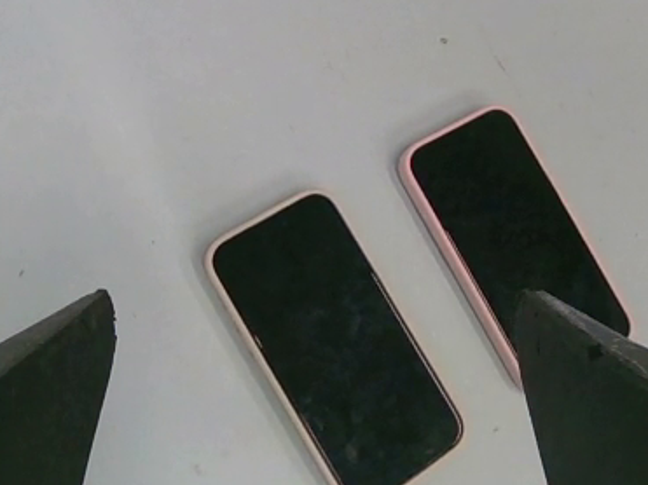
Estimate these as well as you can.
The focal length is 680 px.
> Given 20 cm, is the spot at (95, 307) nearer the camera than that?
a: Yes
b: No
a: Yes
> Given 73 cm, is the spot at (121, 482) nearer the camera than that?
a: No
b: Yes
b: Yes
> Given 30 cm, is the spot at (645, 334) nearer the camera than that?
a: Yes
b: No
b: No
> Given 20 cm, is the spot at (206, 409) nearer the camera than that?
a: No
b: Yes
a: No
> Given 20 cm, is the spot at (74, 278) nearer the camera than that?
a: No
b: Yes
a: No
